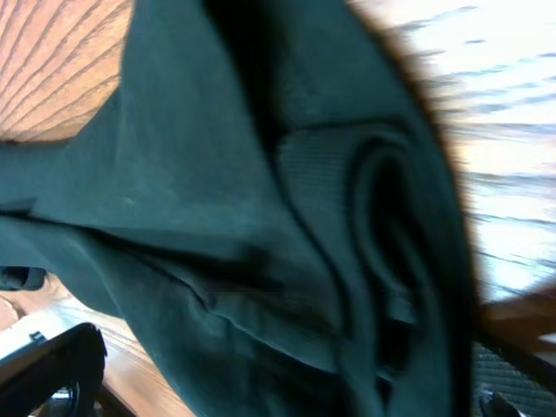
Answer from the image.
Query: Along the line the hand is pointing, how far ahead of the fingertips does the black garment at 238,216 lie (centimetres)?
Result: 3.5 cm more.
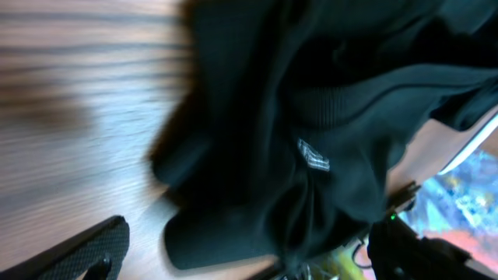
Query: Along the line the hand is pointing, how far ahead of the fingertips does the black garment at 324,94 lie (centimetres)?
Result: 2.8 cm more.
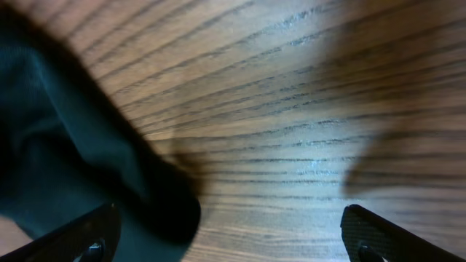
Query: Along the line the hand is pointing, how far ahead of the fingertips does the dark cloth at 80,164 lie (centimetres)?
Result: 5.4 cm more.
